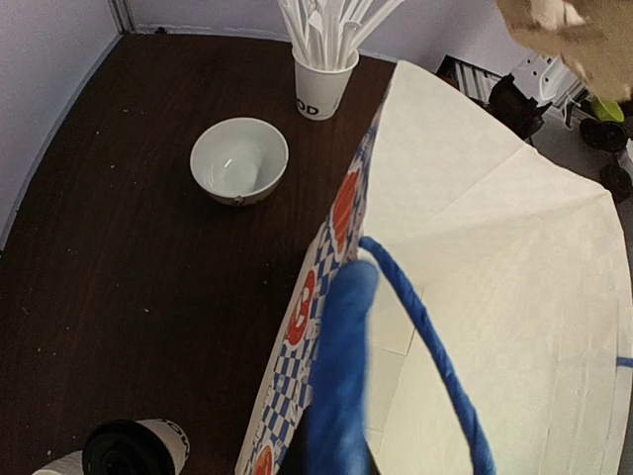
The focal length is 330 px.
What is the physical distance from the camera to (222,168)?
409 millimetres

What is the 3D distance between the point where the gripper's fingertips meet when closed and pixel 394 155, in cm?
11.6

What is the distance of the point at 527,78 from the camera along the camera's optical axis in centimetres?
34.9

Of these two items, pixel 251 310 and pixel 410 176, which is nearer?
pixel 410 176

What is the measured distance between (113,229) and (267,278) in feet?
0.73

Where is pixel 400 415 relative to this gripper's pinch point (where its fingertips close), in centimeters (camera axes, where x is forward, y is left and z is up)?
(14.0, -5.7, -7.8)

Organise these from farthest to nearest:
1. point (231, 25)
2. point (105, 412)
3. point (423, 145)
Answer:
point (231, 25)
point (105, 412)
point (423, 145)

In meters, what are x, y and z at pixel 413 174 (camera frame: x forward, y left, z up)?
(0.161, -0.045, 0.036)

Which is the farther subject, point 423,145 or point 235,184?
point 235,184

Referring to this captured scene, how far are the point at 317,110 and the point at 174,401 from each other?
0.43 metres

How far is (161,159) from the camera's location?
42.7 centimetres

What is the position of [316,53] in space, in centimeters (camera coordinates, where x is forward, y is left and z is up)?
(34.8, 1.0, 22.8)

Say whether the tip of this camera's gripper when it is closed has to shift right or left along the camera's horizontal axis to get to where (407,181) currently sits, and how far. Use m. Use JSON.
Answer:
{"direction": "right", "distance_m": 0.042}

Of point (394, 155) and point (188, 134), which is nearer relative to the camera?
point (394, 155)

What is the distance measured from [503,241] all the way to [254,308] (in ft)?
0.90

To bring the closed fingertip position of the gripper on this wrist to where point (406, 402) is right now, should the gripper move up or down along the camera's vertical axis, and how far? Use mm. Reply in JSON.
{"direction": "down", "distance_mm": 69}

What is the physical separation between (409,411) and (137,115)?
0.55 metres

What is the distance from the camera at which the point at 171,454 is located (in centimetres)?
23.0

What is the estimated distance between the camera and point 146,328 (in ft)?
1.15

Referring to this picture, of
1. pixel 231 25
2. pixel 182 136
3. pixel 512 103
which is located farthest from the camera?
pixel 231 25

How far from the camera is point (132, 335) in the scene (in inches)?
13.54

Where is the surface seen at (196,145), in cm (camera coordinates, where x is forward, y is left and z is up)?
(36.9, 15.6, 12.2)

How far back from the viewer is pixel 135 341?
13.47 inches

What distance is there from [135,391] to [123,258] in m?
0.17

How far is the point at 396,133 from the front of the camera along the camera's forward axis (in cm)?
13.7

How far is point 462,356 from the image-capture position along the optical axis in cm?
21.5

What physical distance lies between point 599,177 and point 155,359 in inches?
34.48
